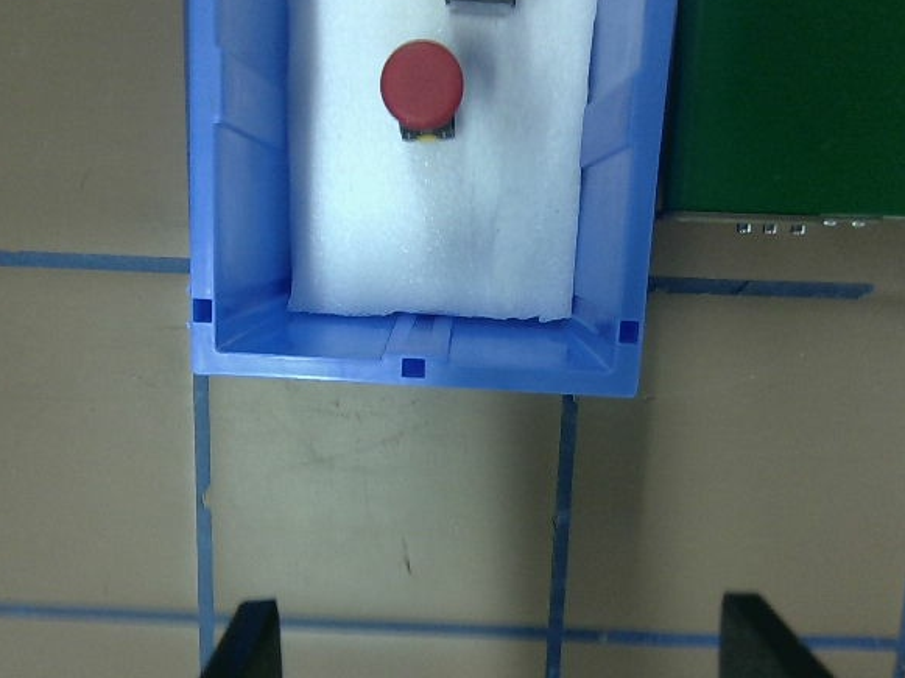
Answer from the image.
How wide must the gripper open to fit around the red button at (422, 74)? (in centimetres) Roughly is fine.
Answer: 4 cm
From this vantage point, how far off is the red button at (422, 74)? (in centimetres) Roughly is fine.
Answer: 33 cm
